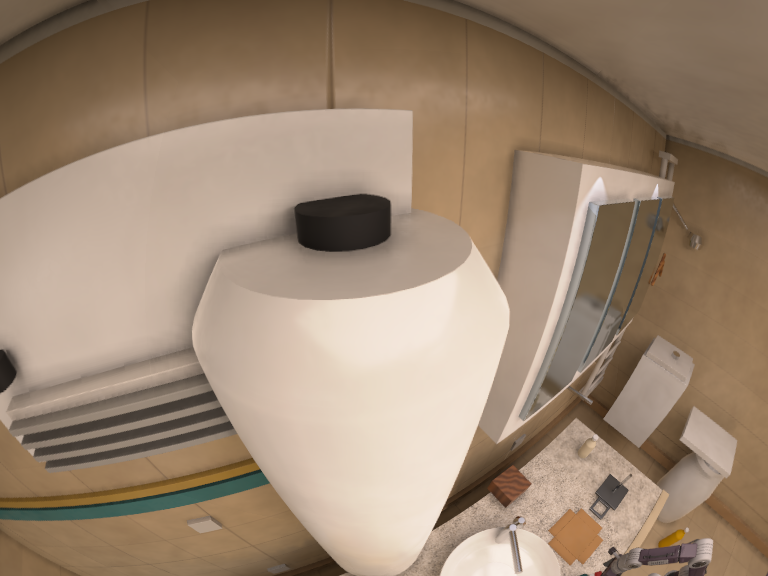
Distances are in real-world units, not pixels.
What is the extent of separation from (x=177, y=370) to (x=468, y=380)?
367 millimetres

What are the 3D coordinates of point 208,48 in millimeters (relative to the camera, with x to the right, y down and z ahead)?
(-260, -355, 298)

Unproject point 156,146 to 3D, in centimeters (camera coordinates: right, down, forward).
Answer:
(-25.8, -16.0, 25.1)

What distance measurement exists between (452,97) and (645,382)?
232.4 centimetres

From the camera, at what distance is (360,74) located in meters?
0.43

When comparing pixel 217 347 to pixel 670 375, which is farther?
pixel 670 375

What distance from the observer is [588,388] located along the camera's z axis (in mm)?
2000

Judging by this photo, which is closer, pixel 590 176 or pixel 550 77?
pixel 590 176

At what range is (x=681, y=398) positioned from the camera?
63.38 inches

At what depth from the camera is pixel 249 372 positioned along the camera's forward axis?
24.5cm

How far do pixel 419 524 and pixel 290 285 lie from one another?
0.54 metres

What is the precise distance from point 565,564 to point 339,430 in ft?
5.09

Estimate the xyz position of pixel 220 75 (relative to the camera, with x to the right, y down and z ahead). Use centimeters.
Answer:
(-24.4, -31.7, 32.9)

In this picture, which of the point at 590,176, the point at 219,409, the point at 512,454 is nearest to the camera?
the point at 219,409

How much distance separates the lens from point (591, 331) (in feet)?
3.09

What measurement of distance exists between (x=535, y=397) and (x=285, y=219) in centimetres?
94.5

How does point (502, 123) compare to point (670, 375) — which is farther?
point (670, 375)

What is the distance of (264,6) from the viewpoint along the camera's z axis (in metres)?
0.30

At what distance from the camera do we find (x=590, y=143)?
0.84m

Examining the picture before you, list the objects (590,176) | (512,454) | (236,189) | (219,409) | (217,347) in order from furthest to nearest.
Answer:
(512,454), (590,176), (219,409), (236,189), (217,347)

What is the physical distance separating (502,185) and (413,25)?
44.4 centimetres

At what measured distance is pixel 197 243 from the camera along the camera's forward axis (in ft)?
1.07

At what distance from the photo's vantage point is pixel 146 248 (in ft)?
0.96
